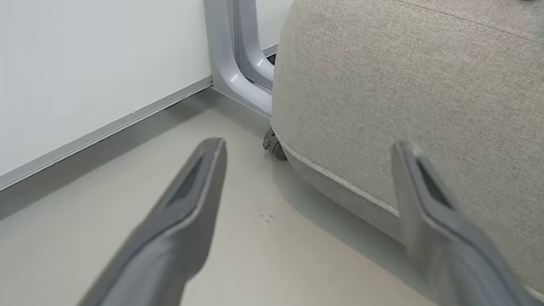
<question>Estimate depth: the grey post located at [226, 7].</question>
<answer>That's 26.2 inches.</answer>
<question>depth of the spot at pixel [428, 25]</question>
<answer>Depth: 13.8 inches.</answer>
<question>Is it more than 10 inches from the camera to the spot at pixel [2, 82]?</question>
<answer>Yep</answer>
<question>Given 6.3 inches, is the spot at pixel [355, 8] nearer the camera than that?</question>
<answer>Nope</answer>
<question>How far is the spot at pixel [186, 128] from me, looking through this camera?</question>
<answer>Close to 28.9 inches.</answer>
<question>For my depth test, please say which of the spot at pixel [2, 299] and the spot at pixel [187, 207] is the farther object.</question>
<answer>It would be the spot at pixel [2, 299].</answer>
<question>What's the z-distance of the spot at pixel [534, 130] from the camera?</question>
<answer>Maybe 12.1 inches.</answer>
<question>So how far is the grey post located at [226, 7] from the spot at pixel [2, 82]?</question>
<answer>Roughly 13.2 inches.</answer>
